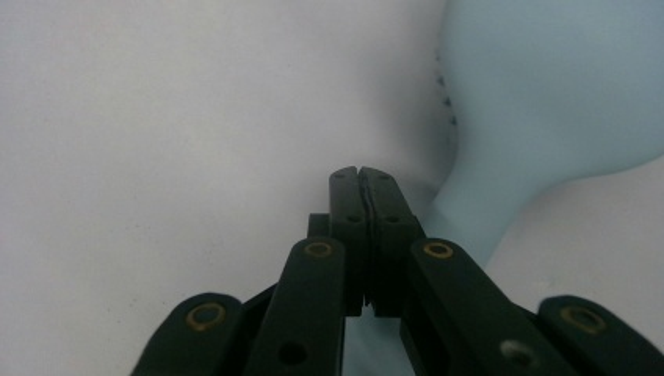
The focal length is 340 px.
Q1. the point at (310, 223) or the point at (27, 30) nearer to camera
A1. The point at (310, 223).

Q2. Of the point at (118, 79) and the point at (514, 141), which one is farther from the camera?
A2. The point at (118, 79).

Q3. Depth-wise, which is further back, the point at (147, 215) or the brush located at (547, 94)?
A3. The point at (147, 215).

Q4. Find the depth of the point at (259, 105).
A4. 12.6 centimetres.

